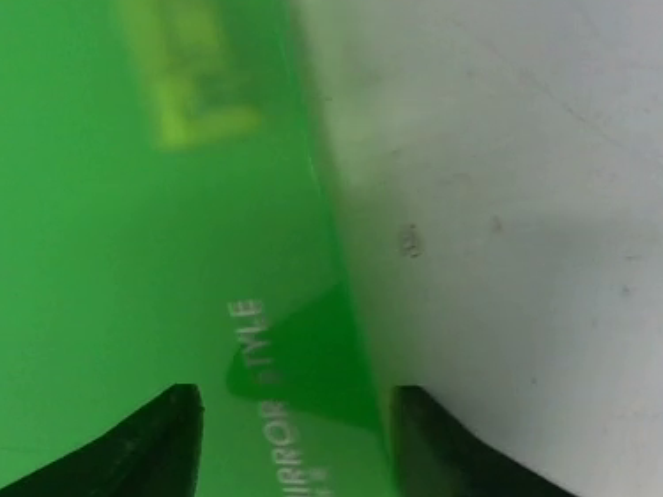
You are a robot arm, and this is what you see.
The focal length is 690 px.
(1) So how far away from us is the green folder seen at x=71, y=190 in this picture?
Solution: 0.170 m
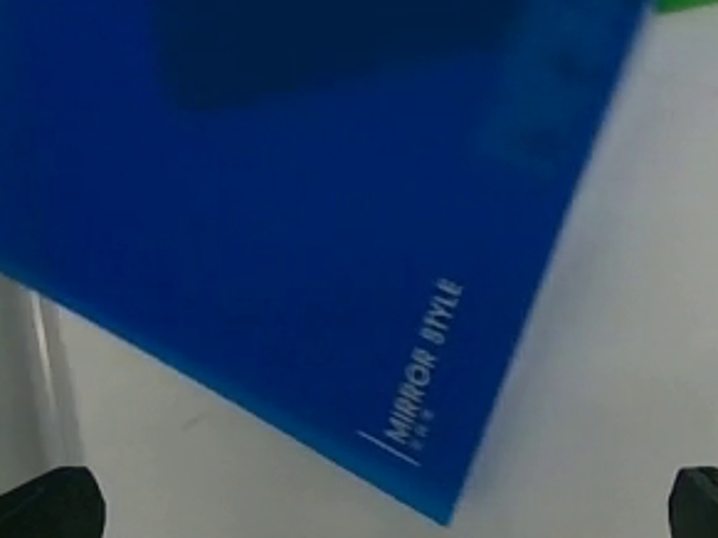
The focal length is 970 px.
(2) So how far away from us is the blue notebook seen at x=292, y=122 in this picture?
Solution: 0.306 m
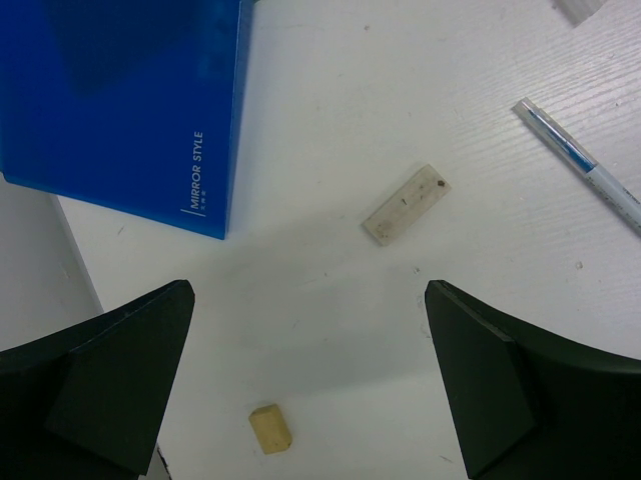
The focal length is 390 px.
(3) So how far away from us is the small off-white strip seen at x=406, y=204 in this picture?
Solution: 0.235 m
